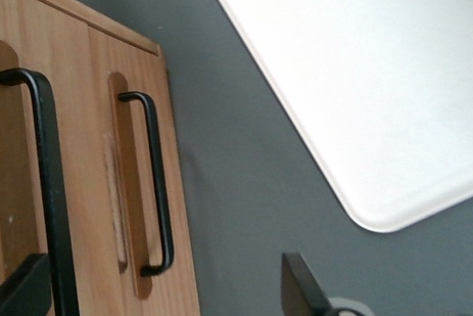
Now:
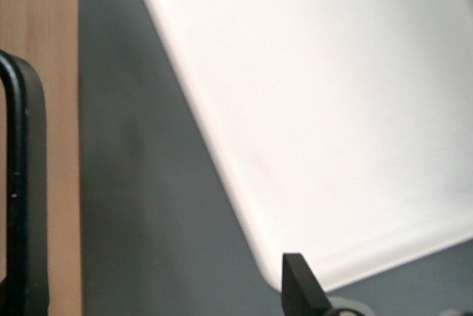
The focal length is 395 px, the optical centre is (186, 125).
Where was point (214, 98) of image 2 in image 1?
[286, 71]
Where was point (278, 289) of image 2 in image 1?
[362, 227]
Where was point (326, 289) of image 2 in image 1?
[407, 224]
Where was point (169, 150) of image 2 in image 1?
[252, 120]
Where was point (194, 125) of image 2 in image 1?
[272, 96]
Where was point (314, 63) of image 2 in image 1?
[372, 28]
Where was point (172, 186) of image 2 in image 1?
[258, 149]
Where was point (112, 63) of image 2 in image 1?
[196, 54]
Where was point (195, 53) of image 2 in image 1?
[265, 35]
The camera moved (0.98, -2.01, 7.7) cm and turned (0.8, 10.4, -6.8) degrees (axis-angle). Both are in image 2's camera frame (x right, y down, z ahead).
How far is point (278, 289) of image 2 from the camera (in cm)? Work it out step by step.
Same point in image 1: (362, 227)
Lens distortion: small
Without the rotation = (362, 227) rotated by (-0.8, -10.4, 6.8) degrees = (270, 242)
Shift in y = 242 − 289 = -47 px
Pixels from centre = 242 − 125 = 117 px
Depth = (focal length × move down − pixels from centre × move ahead) / shift = (395 × (-2.01) − 117 × 7.7) / (-47) = (-793.95 − 900.9) / (-47) = -1694.85 / (-47) = 36.1 cm
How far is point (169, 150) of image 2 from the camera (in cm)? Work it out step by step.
Same point in image 1: (252, 120)
Lens distortion: small
Without the rotation = (252, 120) rotated by (-0.8, -10.4, 6.8) degrees = (180, 129)
Shift in y = 129 − 150 = -21 px
Pixels from centre = 129 − 125 = 4 px
Depth = (focal length × move down − pixels from centre × move ahead) / shift = (395 × (-2.01) − 4 × 7.7) / (-21) = (-793.95 − 30.8) / (-21) = -824.75 / (-21) = 39.3 cm
